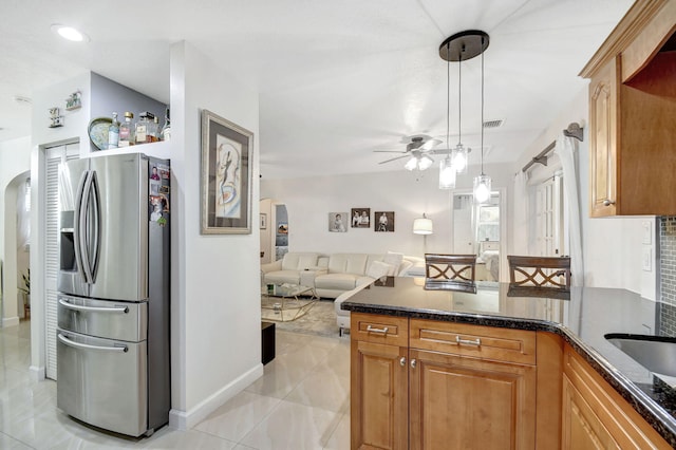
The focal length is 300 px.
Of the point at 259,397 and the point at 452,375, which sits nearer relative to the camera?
the point at 452,375

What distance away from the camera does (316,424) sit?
200 centimetres

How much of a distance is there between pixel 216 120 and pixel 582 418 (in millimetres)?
2486

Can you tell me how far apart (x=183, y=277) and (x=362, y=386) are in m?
1.29

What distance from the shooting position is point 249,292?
8.23ft

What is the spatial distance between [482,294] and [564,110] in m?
2.39

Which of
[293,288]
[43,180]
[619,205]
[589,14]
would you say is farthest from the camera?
[293,288]

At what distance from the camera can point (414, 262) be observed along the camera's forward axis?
550 centimetres

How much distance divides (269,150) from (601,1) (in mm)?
3927

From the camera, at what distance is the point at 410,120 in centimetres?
333

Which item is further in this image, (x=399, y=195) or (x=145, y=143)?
(x=399, y=195)

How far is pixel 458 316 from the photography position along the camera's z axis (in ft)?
4.40

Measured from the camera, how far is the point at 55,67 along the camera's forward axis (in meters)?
2.24

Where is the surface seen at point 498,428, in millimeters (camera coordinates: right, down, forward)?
(701, 891, 1304)

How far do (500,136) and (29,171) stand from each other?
6097 mm

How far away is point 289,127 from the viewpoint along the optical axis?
3574 millimetres

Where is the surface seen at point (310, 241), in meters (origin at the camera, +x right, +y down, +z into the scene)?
(-0.64, 0.37, 6.80)

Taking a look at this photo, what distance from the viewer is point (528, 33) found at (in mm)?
1816

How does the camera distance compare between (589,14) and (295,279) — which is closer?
(589,14)

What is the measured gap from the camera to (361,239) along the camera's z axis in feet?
20.9

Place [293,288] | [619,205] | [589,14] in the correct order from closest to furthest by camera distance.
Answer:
1. [619,205]
2. [589,14]
3. [293,288]

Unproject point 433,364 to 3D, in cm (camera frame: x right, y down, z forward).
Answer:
(45, 66, 139)

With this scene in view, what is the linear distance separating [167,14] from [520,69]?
94.8 inches
